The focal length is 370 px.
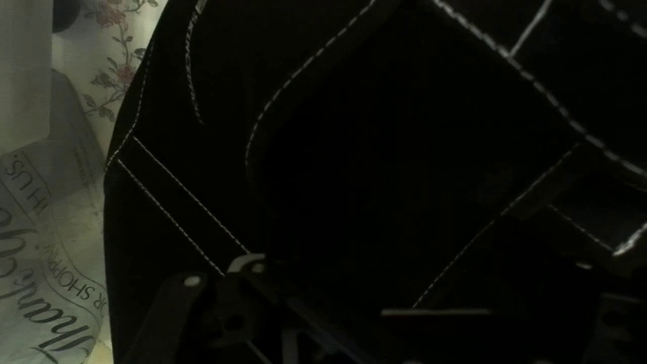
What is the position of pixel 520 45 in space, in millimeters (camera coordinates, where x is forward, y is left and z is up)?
(110, -58, 41)

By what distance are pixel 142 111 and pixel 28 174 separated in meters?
0.100

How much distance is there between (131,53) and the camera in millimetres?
335

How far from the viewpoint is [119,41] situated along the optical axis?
0.330 metres

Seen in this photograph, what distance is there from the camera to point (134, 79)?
30.0 centimetres

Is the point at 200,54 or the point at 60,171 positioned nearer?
the point at 200,54

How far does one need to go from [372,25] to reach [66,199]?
32.9 cm

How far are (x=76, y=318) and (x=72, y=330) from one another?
11 millimetres

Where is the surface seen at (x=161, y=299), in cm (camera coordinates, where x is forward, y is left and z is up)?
(9.9, 4.4, -3.1)

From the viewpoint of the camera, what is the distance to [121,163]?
1.029 feet

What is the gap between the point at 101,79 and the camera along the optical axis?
34.4 centimetres

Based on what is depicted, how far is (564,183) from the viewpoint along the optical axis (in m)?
0.136

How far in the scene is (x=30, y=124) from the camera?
238mm

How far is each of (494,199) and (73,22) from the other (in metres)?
0.325

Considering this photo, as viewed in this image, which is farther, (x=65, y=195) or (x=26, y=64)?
(x=65, y=195)

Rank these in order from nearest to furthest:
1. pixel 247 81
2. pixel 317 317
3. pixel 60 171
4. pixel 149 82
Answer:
pixel 317 317 → pixel 247 81 → pixel 149 82 → pixel 60 171

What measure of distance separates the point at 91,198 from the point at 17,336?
5.28 inches

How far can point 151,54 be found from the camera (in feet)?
0.848

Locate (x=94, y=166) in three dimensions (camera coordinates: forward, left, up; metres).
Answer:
(0.361, 0.226, 0.018)

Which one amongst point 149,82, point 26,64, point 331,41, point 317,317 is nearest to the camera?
point 317,317

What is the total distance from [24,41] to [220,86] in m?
0.125

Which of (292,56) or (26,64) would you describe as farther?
(26,64)

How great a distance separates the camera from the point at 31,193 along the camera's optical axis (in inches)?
11.40
